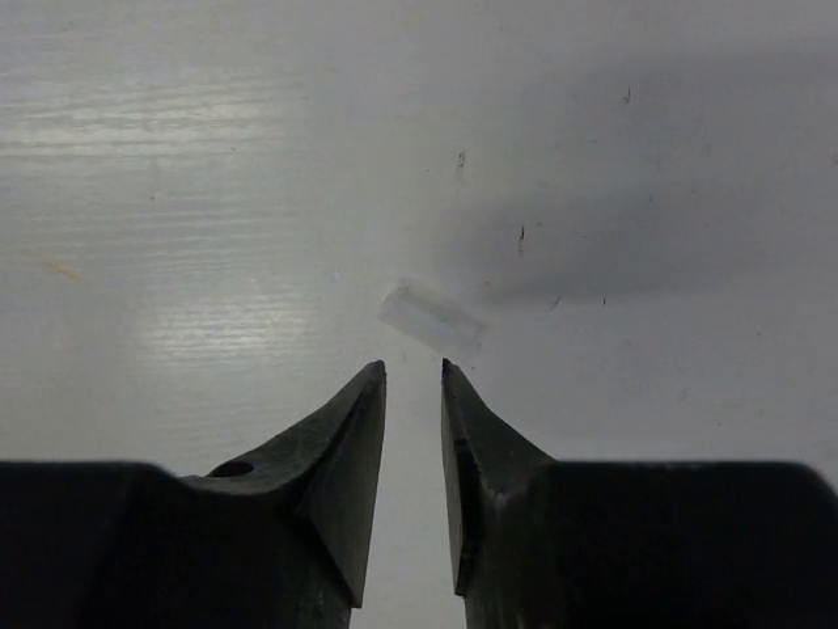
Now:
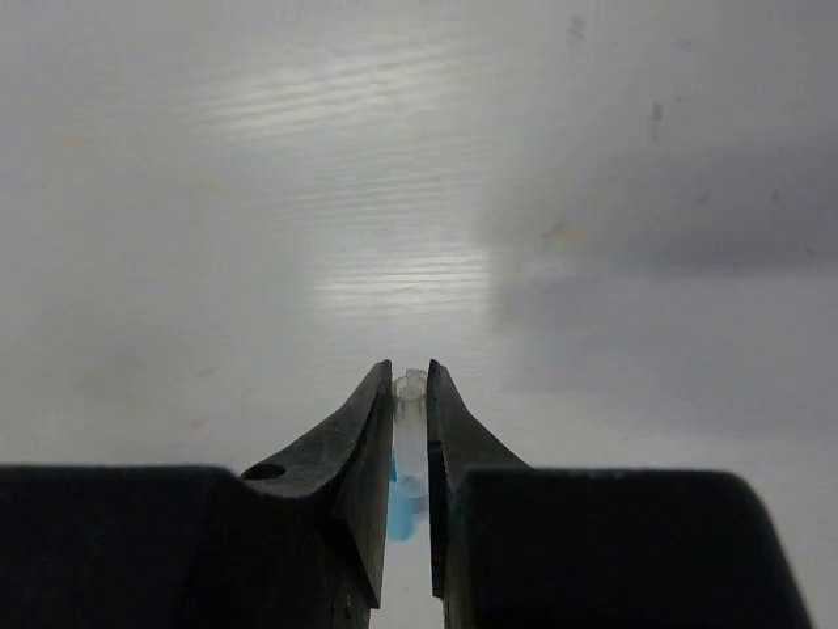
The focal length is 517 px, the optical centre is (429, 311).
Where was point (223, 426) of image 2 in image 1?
hidden
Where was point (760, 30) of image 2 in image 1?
[591, 184]
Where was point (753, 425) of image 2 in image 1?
hidden
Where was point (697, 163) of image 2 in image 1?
[549, 277]
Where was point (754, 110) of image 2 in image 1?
[589, 241]
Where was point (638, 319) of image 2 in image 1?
[503, 402]
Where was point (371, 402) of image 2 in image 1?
on the gripper
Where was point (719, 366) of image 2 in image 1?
[565, 437]
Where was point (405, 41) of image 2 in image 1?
[302, 154]
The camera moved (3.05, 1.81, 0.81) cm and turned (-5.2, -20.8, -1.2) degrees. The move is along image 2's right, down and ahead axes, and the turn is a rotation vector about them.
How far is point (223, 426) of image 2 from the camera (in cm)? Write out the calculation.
Match in image 1: hidden, so can't triangulate
Estimated depth ≈ 27.9 cm
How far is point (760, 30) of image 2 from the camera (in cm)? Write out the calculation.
Match in image 1: (591, 184)
Lens distortion: small
Corrected for the turn = (591, 184) rotated by (5.2, 20.8, 1.2) degrees = (850, 105)
Shift in x = 850 - 760 = 90 px
Pixels from centre = 850 - 429 = 421 px
Depth = (focal length · move right - pixels from centre · move ahead) / shift = (517 · 3.05 - 421 · 0.81) / 90 = (1576.85 - 341.01) / 90 = 1235.84 / 90 = 13.7 cm
